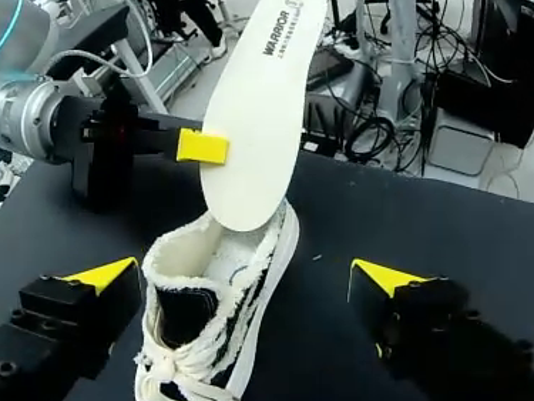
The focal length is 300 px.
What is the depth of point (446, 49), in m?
1.01
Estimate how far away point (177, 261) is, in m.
0.23
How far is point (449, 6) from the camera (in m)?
1.79
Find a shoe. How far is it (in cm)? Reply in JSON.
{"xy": [214, 321], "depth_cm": 17.9}
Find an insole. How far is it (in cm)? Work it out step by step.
Position in the image: (258, 109)
Endpoints: (212, 95), (303, 113)
Size in pixels = √((303 − 212)² + (113 − 95)²) = 93 px
Physical size ≈ 7.9 cm
Distance = focal length × physical size ÷ size in pixels = 300 × 7.9 ÷ 93 = 25.5 cm
